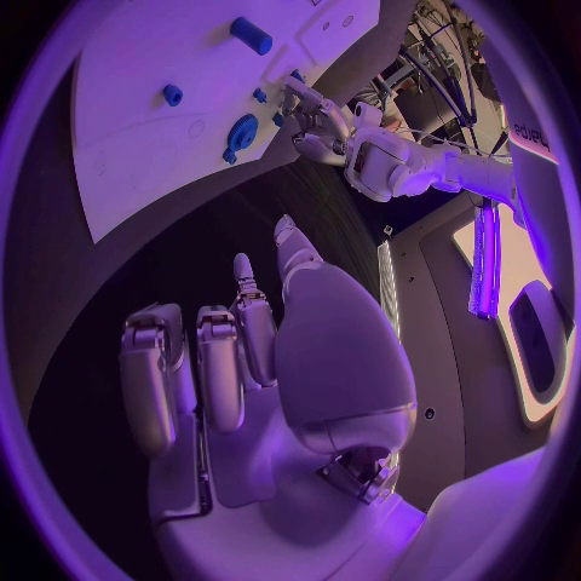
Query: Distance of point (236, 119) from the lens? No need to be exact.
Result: 19 centimetres
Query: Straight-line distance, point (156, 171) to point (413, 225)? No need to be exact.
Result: 350 centimetres
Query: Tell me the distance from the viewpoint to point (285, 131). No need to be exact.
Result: 37 centimetres
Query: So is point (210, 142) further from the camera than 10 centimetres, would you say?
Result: yes
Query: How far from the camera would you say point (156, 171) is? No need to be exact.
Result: 14 centimetres
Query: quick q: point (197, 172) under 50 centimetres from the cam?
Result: yes
